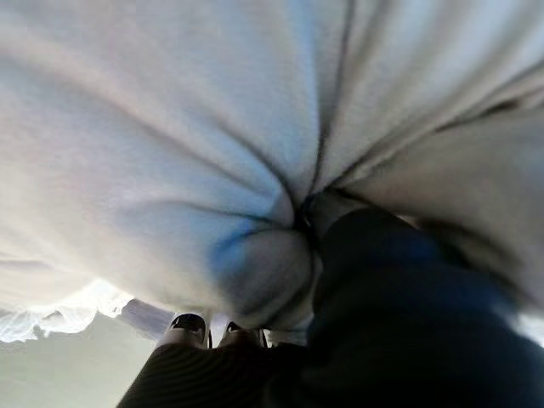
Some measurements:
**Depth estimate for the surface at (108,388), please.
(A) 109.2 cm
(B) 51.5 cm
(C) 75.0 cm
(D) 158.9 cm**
(B) 51.5 cm

